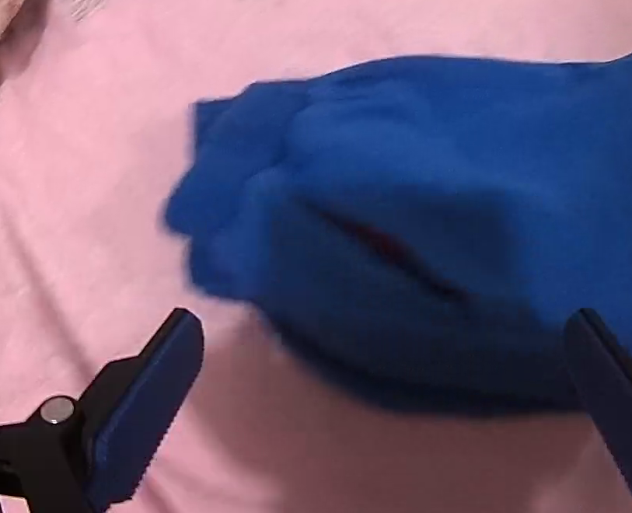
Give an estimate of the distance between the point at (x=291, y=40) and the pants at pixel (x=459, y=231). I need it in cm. Looks like 18 centimeters.
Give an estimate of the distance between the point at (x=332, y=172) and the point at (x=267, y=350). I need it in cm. Looks like 8 centimeters.
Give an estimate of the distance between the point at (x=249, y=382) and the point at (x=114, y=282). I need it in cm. Looks like 9 centimeters.
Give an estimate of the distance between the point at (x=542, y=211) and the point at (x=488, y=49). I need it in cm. Looks like 14 centimeters.
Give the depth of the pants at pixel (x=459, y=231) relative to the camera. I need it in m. Looks like 0.18 meters.
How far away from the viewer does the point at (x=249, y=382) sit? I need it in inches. I'd say 8 inches.
